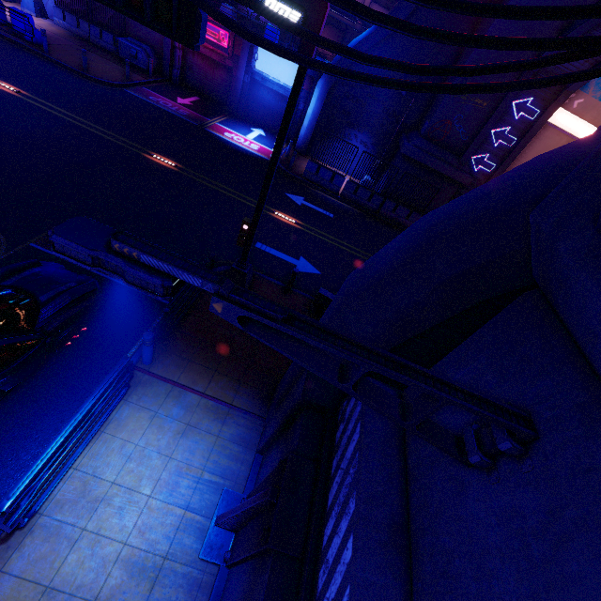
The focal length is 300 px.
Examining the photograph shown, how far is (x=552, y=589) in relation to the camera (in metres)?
1.56

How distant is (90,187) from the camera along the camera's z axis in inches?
433

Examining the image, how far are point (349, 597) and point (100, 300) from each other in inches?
290

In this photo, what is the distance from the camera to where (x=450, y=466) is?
253 centimetres

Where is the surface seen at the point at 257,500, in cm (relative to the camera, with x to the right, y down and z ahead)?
(-59, 276, 416)

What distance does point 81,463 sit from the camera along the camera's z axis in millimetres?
5473

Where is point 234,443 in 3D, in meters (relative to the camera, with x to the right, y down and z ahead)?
(-1.46, 3.17, 6.65)

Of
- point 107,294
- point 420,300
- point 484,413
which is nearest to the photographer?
point 484,413

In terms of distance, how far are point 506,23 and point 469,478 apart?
18.9 m

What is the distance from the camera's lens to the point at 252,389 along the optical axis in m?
7.69

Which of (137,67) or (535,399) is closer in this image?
(535,399)

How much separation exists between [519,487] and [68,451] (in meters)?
6.90

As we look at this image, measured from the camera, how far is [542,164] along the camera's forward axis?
11.2 feet

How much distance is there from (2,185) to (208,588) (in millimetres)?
12415

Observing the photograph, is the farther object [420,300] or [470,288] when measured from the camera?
[420,300]

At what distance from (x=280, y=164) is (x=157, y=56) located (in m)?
13.1

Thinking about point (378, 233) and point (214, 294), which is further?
point (378, 233)

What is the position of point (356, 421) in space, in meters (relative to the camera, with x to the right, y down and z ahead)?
(0.75, 1.62, 4.04)

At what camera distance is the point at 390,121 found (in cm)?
1938

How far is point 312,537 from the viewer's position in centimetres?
361

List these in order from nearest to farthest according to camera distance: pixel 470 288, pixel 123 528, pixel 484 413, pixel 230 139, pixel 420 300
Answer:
pixel 484 413
pixel 470 288
pixel 420 300
pixel 123 528
pixel 230 139

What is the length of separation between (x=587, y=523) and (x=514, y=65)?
4580 millimetres

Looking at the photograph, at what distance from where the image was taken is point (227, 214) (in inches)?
514
